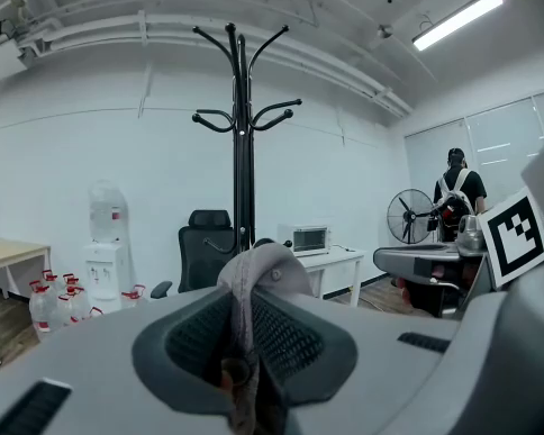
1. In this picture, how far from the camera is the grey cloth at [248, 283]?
approx. 0.3 ft
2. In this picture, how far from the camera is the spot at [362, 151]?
approx. 7.9 ft
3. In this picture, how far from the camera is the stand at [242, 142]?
approx. 1.3 ft
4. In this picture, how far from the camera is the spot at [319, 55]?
approx. 4.6 ft
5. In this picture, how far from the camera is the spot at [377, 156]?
approx. 8.4 ft
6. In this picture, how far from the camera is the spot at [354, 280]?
approx. 5.3 ft
